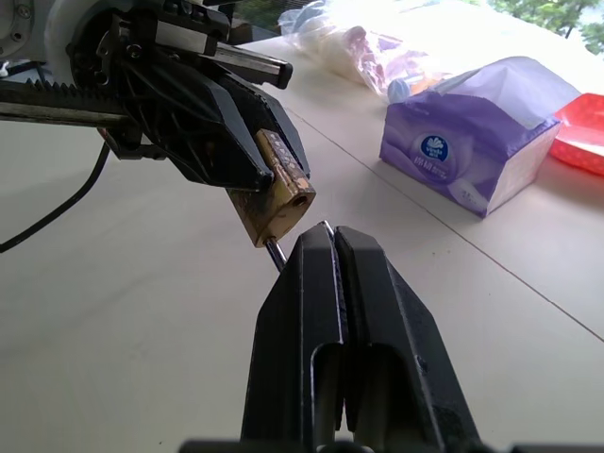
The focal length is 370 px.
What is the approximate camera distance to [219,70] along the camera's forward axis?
5.62 inches

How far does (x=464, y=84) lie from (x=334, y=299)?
1.155 feet

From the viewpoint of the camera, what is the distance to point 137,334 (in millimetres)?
251

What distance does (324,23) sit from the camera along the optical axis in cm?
59.2

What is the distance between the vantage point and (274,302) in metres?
0.07

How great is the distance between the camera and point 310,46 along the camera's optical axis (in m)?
0.62

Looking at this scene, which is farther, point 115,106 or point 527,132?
point 527,132

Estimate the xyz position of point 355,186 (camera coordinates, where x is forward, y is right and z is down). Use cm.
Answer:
(38.8, 6.0, -4.2)

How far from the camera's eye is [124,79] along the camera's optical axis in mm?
123

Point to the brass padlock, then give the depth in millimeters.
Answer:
[278,193], 108 millimeters

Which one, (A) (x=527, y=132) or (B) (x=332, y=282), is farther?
(A) (x=527, y=132)

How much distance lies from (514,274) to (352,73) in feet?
1.31

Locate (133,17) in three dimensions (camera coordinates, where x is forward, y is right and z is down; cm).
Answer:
(12.2, -5.4, -7.0)

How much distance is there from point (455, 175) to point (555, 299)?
135 mm

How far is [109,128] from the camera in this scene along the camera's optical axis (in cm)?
13.4

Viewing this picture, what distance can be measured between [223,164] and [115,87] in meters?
0.05

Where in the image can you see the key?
[327, 226]

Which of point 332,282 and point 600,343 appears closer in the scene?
point 332,282

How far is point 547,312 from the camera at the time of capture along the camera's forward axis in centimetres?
25.8
